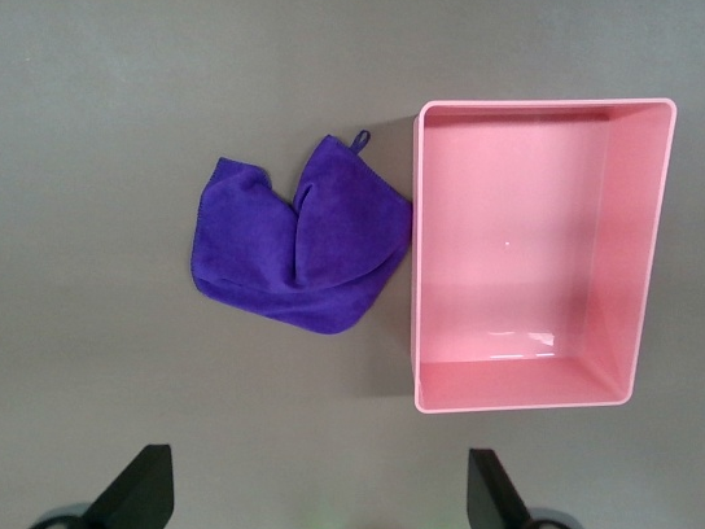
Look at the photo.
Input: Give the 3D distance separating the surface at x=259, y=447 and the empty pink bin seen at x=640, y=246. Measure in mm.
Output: Straight line: 518 millimeters.
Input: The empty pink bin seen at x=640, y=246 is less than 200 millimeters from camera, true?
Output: no
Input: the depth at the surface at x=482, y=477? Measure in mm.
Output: Somewhere near 127 millimeters.
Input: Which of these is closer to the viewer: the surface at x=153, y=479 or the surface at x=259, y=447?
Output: The surface at x=153, y=479 is closest.
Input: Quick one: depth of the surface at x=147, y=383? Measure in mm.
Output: Somewhere near 630 millimeters.
